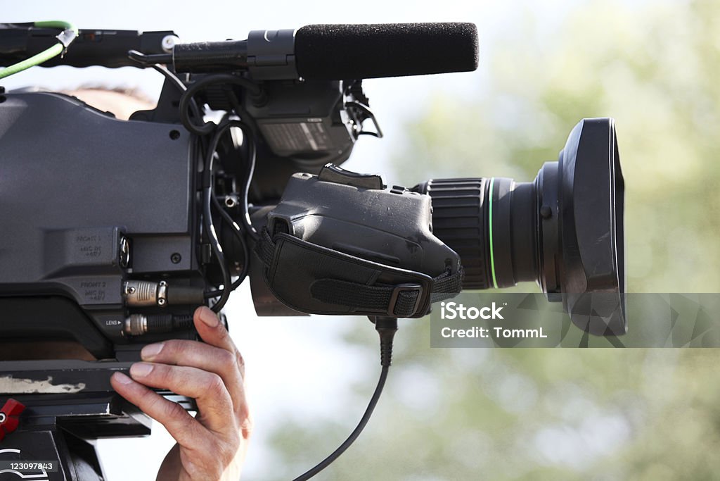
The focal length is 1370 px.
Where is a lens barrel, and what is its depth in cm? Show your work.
Pixel: (547, 229)
Endpoints: (415, 187), (623, 246)
Size in pixels = sqrt((623 - 415)^2 + (246 - 187)^2) = 216 px
True size: about 16.7 cm
Distance = focal length * true size / size in pixels = 1370 * 16.7 / 216 = 105.9 cm
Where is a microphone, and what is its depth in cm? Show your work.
Pixel: (338, 52)
Endpoints: (148, 58), (477, 46)
Size in pixels = sqrt((477 - 148)^2 + (58 - 46)^2) = 329 px
True size: about 25.5 cm
Distance = focal length * true size / size in pixels = 1370 * 25.5 / 329 = 106.2 cm
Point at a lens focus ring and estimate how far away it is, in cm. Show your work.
Pixel: (463, 224)
Endpoints: (449, 179), (482, 288)
Size in pixels = sqrt((482 - 449)^2 + (288 - 179)^2) = 114 px
True size: about 8.9 cm
Distance = focal length * true size / size in pixels = 1370 * 8.9 / 114 = 107.0 cm
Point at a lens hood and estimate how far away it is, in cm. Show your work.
Pixel: (587, 229)
Endpoints: (582, 120), (591, 332)
Size in pixels = sqrt((591 - 582)^2 + (332 - 120)^2) = 212 px
True size: about 16.0 cm
Distance = focal length * true size / size in pixels = 1370 * 16.0 / 212 = 103.4 cm
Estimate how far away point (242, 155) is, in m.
1.161
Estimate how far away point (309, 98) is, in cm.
110.1
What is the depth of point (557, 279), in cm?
106.5
